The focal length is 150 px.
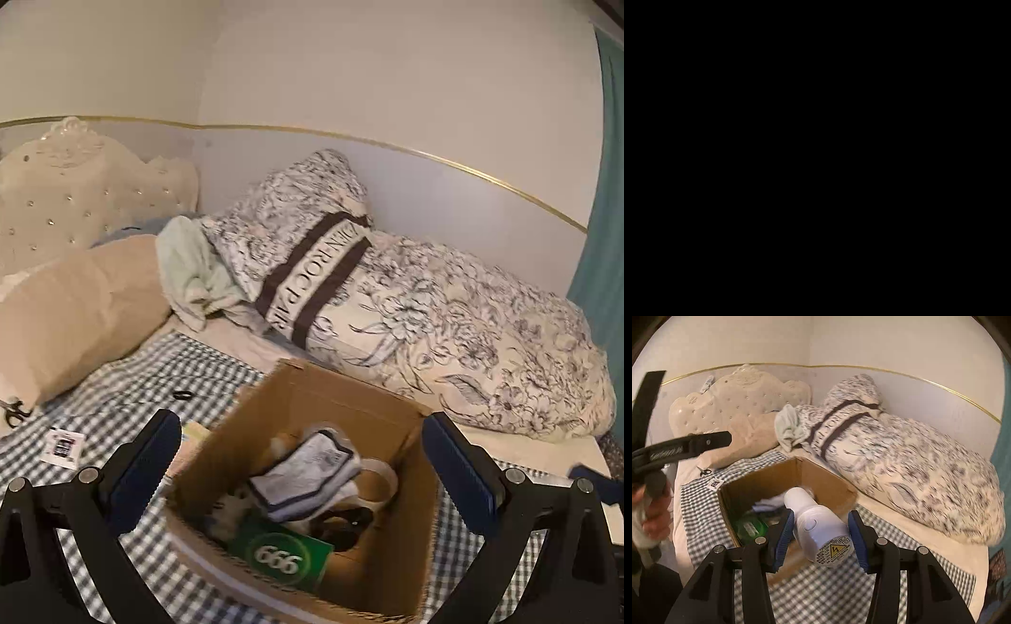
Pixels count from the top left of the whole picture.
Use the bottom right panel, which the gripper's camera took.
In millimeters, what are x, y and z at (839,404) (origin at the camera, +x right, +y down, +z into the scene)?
(84, -324, 614)

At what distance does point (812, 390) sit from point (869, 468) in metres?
1.53

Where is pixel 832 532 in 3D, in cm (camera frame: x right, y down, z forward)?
(0.9, 4.2, 10.1)

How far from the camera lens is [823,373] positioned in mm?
1373

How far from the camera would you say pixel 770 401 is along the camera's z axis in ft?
4.26

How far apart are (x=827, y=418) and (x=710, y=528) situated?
60.3 cm

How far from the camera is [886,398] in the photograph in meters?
1.02

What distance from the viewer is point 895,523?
426 mm

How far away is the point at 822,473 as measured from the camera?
1.287 feet

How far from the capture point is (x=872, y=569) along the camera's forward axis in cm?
6.7

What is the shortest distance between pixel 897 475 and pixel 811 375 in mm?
1659

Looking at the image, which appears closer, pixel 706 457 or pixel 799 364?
pixel 706 457

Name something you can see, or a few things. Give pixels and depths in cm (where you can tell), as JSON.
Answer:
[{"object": "white electric appliance", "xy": [817, 524]}, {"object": "open cardboard box", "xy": [764, 479], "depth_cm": 38.5}, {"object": "small tag card", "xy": [715, 483], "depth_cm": 47.3}]

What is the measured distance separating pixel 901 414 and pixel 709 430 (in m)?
1.63

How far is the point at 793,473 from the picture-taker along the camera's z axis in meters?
0.45

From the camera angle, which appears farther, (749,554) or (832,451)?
(832,451)

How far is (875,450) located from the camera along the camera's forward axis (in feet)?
1.65

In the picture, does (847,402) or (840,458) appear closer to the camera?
(840,458)
